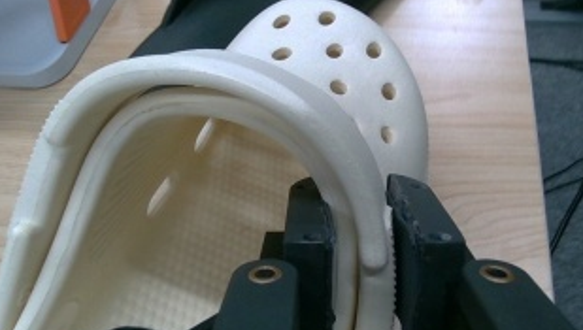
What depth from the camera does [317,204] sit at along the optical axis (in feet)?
0.300

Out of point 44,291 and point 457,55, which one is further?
point 457,55

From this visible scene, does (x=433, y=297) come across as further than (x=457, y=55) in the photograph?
No

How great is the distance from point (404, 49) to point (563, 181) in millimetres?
893

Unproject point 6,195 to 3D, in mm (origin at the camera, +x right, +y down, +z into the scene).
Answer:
(-167, 18, 254)

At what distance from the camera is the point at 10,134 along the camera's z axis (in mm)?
281

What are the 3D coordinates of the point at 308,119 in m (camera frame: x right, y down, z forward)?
(0.004, -0.009, 0.086)

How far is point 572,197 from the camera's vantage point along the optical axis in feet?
2.978

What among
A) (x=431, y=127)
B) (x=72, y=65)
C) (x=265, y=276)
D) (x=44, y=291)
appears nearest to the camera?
(x=265, y=276)

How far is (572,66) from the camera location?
1110 millimetres

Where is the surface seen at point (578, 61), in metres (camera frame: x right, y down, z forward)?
(0.817, -0.297, 1.118)

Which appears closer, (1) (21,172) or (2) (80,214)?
(2) (80,214)

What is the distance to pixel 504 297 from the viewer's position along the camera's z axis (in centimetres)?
6.2

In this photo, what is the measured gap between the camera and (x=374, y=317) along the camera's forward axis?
0.088 m

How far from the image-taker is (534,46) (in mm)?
1172

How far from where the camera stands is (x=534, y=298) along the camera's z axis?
0.202 ft

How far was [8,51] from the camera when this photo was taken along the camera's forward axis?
310 mm

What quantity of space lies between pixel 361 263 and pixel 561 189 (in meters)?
1.044

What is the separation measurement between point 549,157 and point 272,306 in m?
1.118

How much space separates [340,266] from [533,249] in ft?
0.452

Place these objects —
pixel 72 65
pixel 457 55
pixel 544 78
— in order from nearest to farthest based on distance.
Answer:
pixel 457 55 → pixel 72 65 → pixel 544 78
